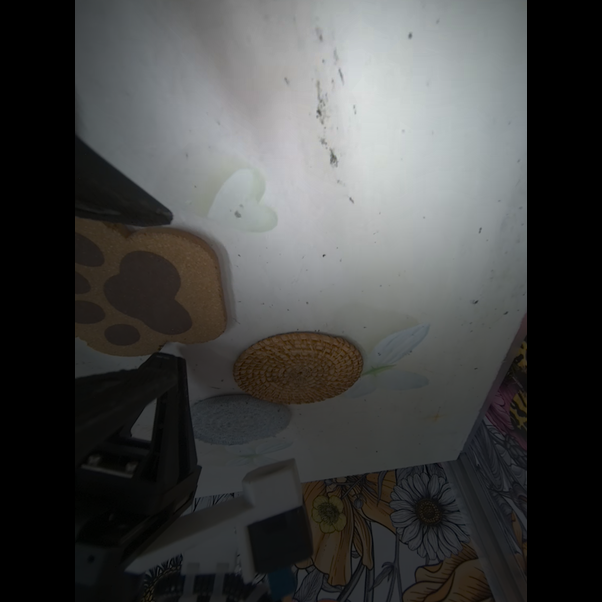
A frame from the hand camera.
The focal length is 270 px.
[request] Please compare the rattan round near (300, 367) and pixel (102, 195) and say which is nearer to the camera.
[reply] Of the rattan round near (300, 367) and pixel (102, 195), the camera is closer to pixel (102, 195).
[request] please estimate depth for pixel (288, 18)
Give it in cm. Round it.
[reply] The camera sees pixel (288, 18) at a depth of 10 cm.
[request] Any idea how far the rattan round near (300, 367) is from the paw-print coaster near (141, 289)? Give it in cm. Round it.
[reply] The estimated distance from the paw-print coaster near (141, 289) to the rattan round near (300, 367) is 13 cm.
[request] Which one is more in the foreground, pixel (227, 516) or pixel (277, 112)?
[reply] Comparing pixel (227, 516) with pixel (277, 112), the nearer to the camera is pixel (277, 112).
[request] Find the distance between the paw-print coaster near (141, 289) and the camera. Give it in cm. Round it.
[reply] The paw-print coaster near (141, 289) has a depth from the camera of 16 cm.
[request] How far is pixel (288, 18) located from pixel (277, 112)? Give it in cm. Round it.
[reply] From pixel (288, 18) to pixel (277, 112) it is 3 cm.
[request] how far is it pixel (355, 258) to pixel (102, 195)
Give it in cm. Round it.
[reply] The 3D distance between pixel (355, 258) and pixel (102, 195) comes to 12 cm.
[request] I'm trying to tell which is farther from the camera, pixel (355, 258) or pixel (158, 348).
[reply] Of pixel (355, 258) and pixel (158, 348), the one farther from the camera is pixel (158, 348).
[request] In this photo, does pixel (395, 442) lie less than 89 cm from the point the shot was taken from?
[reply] Yes.
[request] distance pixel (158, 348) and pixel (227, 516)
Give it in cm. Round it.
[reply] The vector from pixel (158, 348) to pixel (227, 516) has a length of 12 cm.
